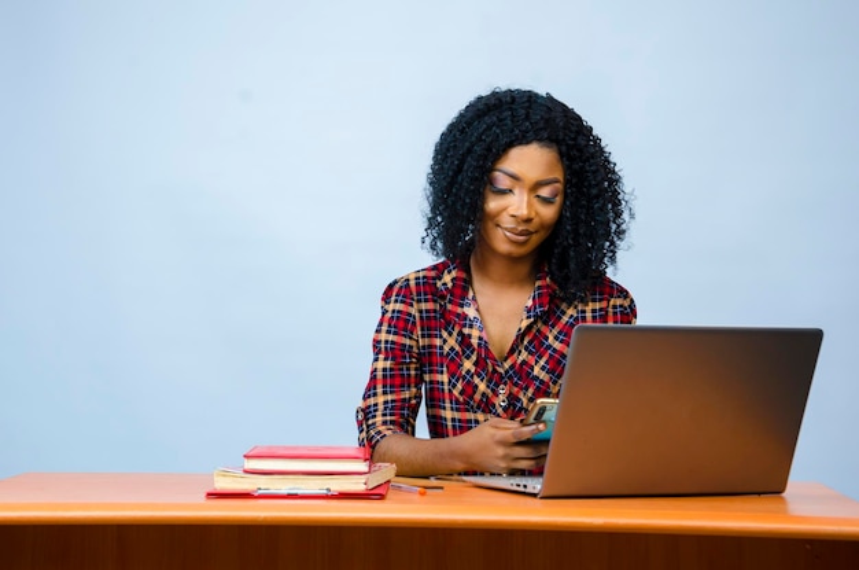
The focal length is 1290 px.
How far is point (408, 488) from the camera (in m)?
1.747
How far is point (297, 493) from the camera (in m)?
1.581
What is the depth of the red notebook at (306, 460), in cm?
161.5
